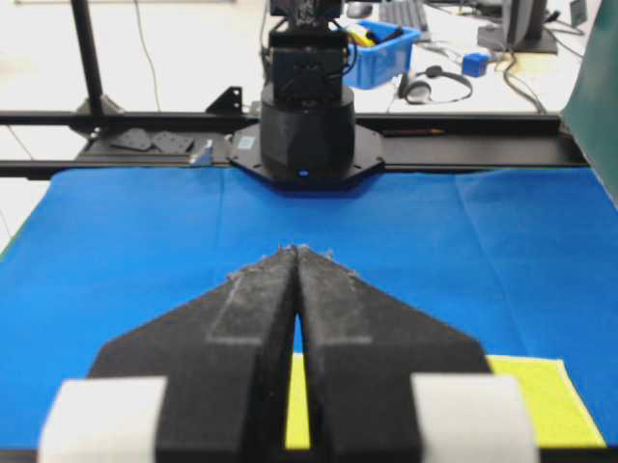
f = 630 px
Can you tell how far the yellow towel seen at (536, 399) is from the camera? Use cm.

50.4 cm

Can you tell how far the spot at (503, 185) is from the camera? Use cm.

82.8 cm

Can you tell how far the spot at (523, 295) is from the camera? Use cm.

62.2 cm

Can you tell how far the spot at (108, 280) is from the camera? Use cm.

63.3 cm

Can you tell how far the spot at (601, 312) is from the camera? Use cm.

60.2 cm

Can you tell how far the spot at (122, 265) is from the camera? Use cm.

65.7 cm

